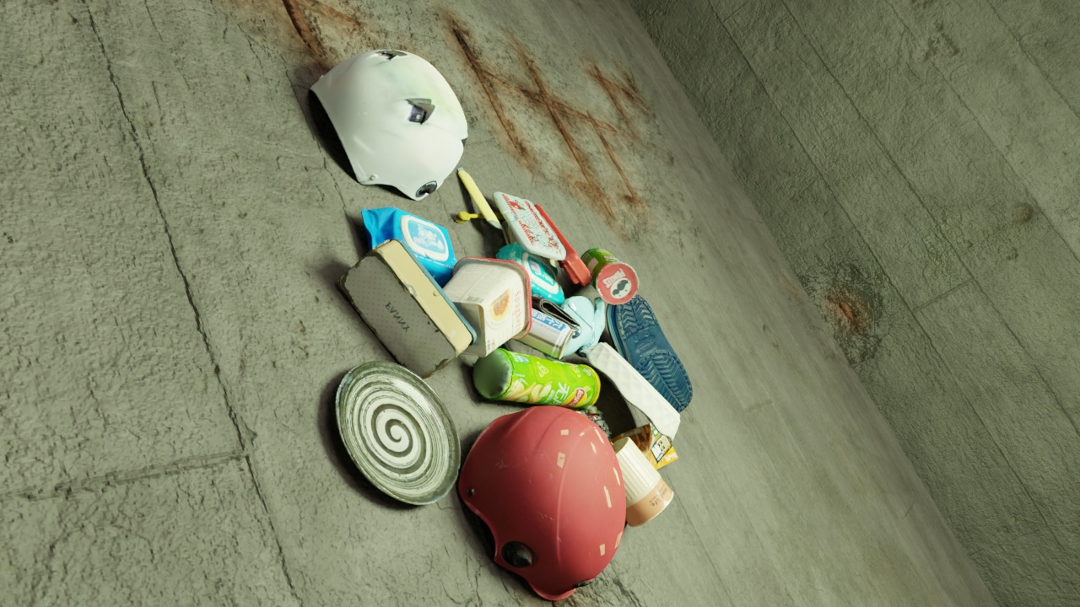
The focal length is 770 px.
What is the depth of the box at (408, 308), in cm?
96.6
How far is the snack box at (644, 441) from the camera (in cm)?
129.5
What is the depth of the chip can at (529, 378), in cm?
111.7
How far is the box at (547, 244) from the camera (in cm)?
132.3
